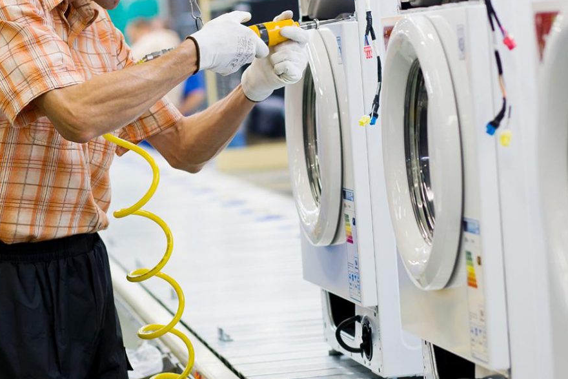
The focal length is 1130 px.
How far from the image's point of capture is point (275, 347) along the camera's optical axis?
3.72 metres

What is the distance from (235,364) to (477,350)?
48.9 inches

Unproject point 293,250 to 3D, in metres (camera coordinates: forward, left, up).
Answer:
(5.53, -0.05, -0.30)

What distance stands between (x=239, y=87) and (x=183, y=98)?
9.25m

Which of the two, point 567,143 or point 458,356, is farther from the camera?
point 458,356

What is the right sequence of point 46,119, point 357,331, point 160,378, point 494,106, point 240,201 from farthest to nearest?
point 240,201
point 160,378
point 357,331
point 46,119
point 494,106

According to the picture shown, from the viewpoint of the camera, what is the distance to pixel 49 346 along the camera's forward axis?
2.80 m

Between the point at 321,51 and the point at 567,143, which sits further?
the point at 321,51

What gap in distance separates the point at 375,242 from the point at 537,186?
3.07 ft

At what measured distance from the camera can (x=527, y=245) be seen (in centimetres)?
237

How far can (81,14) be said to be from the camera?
2.92 m

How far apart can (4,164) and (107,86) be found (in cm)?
35

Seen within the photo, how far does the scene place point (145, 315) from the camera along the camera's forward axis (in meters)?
4.22

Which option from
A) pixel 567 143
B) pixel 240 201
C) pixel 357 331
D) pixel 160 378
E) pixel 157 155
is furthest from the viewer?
pixel 157 155

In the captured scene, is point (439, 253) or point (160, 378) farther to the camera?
point (160, 378)

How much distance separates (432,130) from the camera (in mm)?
2454

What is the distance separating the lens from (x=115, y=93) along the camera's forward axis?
2570 mm

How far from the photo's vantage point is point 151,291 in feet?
15.4

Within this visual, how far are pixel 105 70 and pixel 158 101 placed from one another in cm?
16

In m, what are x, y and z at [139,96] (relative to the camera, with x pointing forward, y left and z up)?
(2.60, 0.33, 0.21)

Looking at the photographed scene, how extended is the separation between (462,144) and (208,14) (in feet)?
28.6

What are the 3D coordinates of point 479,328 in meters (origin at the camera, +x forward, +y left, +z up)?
(2.40, -0.42, -0.30)

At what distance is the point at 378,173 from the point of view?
312 centimetres
